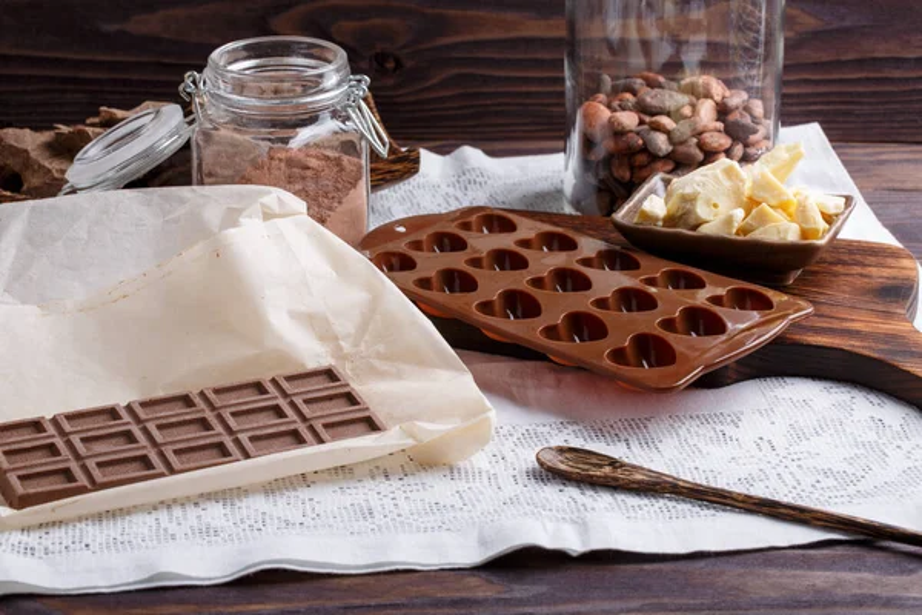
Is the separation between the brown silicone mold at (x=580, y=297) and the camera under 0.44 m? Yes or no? No
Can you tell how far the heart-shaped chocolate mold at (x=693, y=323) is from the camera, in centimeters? 91.0 cm from the camera.
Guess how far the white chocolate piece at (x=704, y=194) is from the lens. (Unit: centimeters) Roughly 95.8 cm from the viewpoint.
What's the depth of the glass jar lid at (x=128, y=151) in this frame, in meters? Maybe 0.993 m.
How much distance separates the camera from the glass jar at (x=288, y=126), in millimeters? Estimated at 981 mm.
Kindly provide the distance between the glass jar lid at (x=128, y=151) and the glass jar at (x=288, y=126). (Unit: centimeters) About 8.2 cm.
